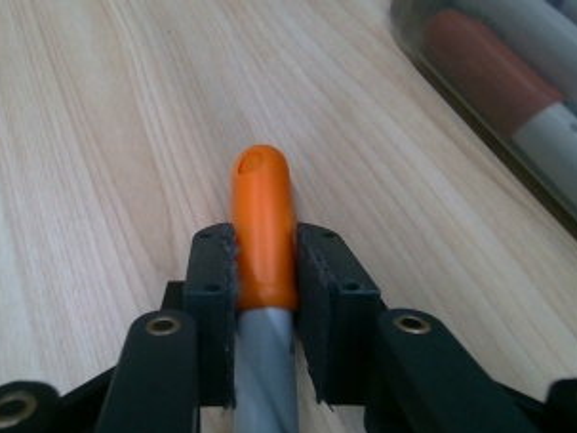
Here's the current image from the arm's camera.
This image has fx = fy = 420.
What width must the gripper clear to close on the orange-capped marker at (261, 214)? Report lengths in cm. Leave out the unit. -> 1.3
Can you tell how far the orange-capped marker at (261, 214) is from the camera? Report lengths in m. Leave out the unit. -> 0.093
